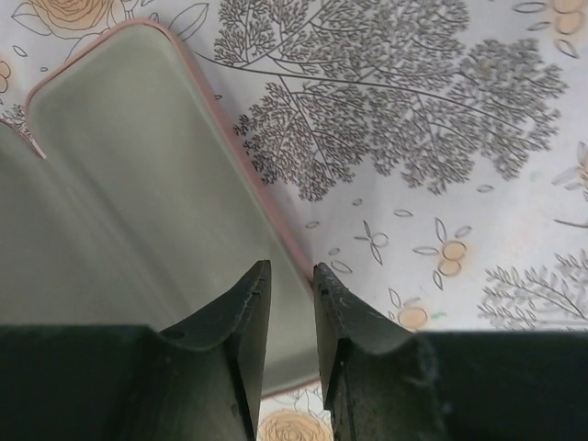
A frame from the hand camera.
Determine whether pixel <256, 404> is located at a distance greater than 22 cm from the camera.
no
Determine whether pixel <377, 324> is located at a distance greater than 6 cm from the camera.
yes
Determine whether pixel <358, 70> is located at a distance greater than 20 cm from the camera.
no
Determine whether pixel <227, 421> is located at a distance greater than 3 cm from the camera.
yes
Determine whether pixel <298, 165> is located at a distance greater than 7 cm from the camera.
yes
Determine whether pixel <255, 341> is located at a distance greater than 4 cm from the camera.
yes
